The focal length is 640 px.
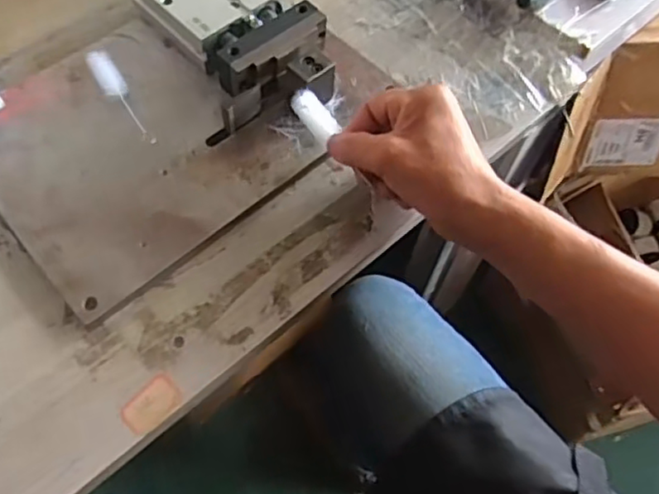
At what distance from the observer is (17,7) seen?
58.4 centimetres

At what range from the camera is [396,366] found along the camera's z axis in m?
0.563

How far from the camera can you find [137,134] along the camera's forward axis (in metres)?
0.492

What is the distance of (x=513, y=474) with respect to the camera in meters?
0.510

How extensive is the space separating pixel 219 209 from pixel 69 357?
147 millimetres

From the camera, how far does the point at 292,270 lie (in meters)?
0.459

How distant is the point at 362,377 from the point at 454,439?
0.315 ft

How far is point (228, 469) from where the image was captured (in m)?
1.032

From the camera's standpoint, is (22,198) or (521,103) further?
(521,103)

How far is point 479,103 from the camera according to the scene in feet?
1.802

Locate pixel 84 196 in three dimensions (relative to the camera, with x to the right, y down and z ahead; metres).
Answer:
(-0.186, -0.038, 0.470)

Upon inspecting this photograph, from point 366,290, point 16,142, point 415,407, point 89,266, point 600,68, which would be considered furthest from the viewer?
point 600,68

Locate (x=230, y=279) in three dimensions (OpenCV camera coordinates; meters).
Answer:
(-0.072, 0.023, 0.455)

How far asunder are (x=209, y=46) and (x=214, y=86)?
0.033m

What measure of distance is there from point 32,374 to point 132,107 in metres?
0.223

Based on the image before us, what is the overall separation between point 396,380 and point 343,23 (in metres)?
0.327

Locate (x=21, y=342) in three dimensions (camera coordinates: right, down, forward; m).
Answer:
(-0.211, 0.065, 0.423)

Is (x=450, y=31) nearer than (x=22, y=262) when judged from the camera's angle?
No

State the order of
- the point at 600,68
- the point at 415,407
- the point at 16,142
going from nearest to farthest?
the point at 16,142 → the point at 415,407 → the point at 600,68

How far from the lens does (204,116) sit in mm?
511

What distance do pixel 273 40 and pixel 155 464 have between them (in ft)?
2.517

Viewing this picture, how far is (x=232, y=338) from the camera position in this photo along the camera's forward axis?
17.02 inches

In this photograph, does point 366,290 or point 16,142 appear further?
point 366,290
